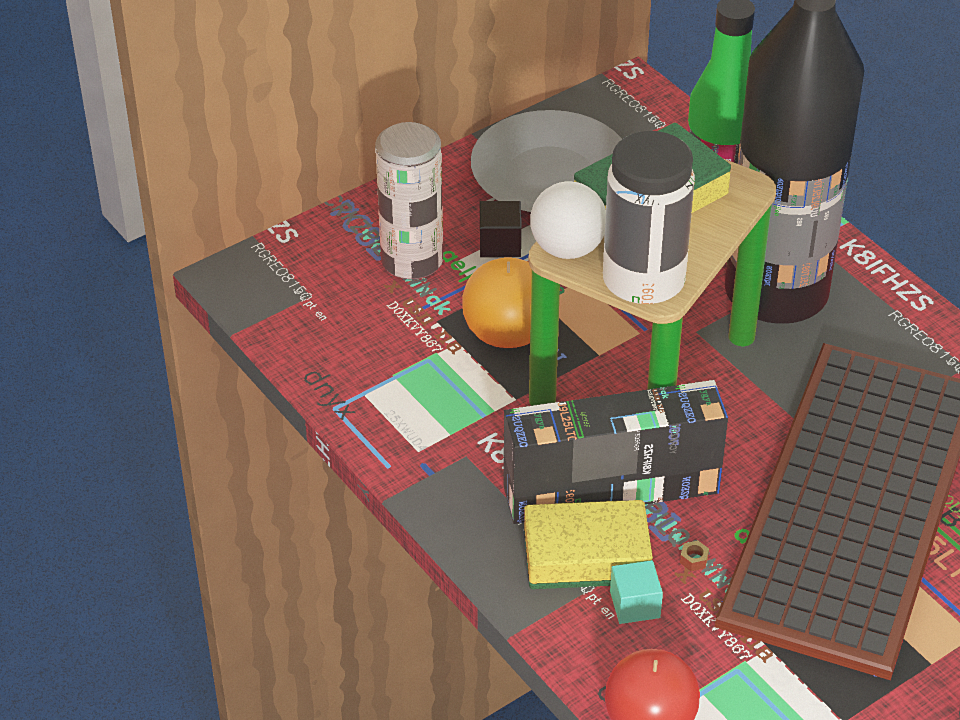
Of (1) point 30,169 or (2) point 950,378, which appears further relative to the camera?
(1) point 30,169

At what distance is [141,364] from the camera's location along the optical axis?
3.040 metres

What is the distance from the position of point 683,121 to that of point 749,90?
1.036ft

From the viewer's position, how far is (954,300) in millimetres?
3127

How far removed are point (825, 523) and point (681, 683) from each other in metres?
0.215

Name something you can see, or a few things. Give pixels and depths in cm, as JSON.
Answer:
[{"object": "block", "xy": [636, 592], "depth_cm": 154.2}, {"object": "nut", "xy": [694, 549], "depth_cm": 160.2}]

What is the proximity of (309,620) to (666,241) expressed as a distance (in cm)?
88.4

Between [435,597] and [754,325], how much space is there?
2.466 feet

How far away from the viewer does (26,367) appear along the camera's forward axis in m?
3.036

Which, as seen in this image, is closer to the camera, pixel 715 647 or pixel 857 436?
pixel 715 647

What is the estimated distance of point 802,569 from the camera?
5.175 ft

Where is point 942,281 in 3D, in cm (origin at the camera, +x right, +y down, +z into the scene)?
(68.0, -11.5, 315.5)

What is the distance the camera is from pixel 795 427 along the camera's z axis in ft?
5.500

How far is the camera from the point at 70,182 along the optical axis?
331.5 cm

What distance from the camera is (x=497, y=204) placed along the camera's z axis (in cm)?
182.9

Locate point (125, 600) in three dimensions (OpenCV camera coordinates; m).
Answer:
(-0.453, 0.307, 2.744)

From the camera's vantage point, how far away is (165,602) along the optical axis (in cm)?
274.2

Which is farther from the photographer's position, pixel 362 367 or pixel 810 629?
pixel 362 367
